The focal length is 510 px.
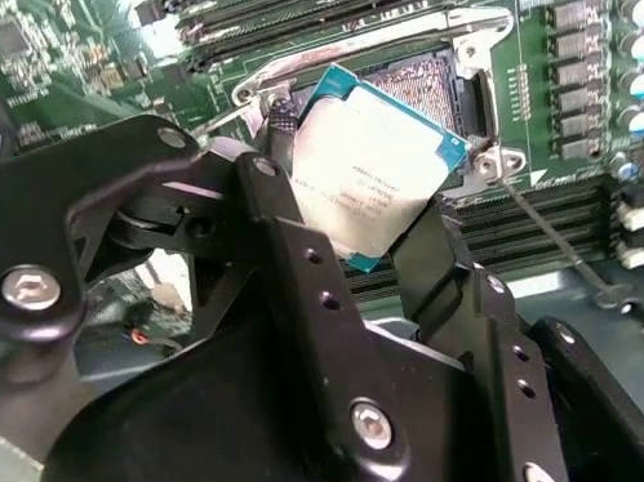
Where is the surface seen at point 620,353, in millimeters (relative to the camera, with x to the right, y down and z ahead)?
(116, 44, 200)

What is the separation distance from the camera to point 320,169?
5.55 inches

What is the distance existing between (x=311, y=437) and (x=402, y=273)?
9.0 cm

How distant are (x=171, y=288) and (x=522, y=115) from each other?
0.552 feet

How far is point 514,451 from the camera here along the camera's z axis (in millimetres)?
71

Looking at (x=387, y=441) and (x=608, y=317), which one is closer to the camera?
(x=387, y=441)

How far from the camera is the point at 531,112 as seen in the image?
19.2 cm

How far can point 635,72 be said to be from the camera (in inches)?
7.07

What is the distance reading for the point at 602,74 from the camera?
0.183 meters

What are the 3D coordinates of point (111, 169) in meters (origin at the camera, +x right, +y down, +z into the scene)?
(-0.036, -0.012, 0.086)

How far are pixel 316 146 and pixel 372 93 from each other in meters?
0.020

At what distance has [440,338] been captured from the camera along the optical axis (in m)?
0.116

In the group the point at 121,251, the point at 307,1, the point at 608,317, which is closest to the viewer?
the point at 121,251

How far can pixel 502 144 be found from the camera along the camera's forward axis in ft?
0.656

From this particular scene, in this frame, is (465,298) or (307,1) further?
(307,1)

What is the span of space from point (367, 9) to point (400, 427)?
0.145m

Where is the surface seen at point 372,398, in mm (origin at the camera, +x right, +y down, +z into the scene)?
(6, 20, 66)

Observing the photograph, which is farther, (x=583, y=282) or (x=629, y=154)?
(x=583, y=282)

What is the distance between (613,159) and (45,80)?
0.221 m

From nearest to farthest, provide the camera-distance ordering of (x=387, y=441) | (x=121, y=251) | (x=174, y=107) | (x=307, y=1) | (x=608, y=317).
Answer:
(x=387, y=441)
(x=121, y=251)
(x=307, y=1)
(x=174, y=107)
(x=608, y=317)

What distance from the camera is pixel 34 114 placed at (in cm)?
19.4

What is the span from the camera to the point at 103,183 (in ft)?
0.271
